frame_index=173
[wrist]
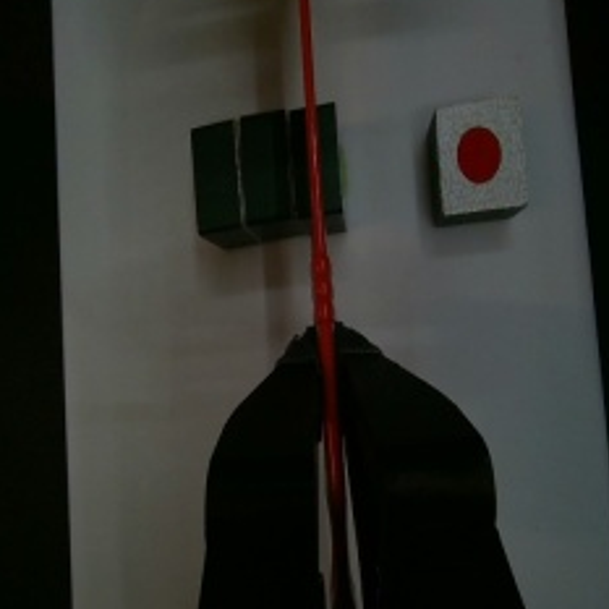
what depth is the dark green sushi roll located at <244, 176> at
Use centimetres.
17.2
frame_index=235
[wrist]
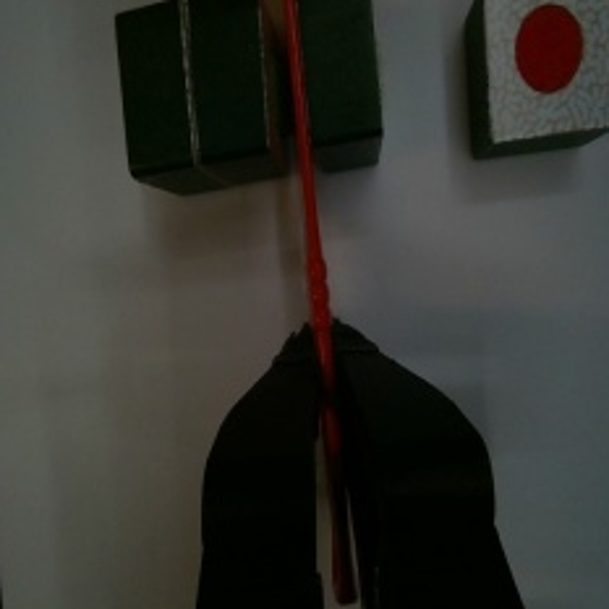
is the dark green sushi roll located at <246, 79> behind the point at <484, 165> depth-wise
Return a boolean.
false
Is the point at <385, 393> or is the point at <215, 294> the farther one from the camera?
point at <215, 294>
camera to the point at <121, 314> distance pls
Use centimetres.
16.0
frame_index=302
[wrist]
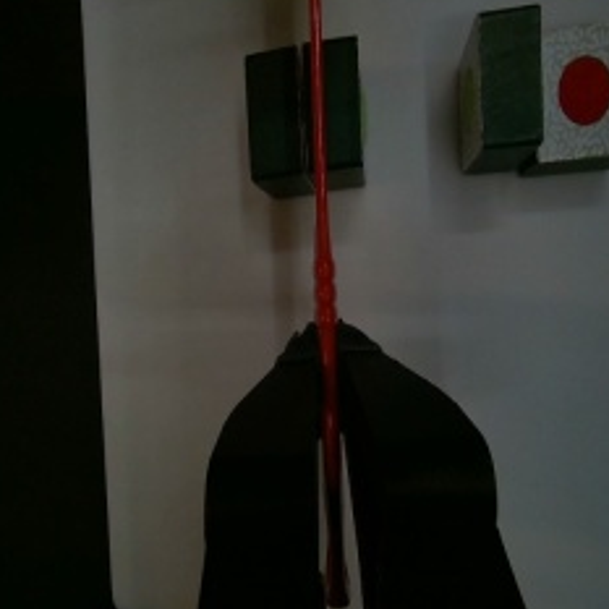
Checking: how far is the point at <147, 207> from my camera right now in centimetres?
20.2
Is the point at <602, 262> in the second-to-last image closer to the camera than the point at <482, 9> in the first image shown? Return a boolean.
true
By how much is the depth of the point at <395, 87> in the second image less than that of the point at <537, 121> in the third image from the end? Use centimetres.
4.8
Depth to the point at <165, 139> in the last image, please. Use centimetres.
19.9
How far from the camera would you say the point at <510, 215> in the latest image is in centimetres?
17.2
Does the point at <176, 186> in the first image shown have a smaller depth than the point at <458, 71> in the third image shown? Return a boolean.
false
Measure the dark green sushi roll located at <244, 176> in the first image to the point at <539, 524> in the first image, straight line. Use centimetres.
17.6
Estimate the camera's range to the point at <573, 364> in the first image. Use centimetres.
18.4
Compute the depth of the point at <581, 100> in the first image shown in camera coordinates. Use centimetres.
18.6
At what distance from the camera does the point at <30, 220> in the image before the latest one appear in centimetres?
16.2
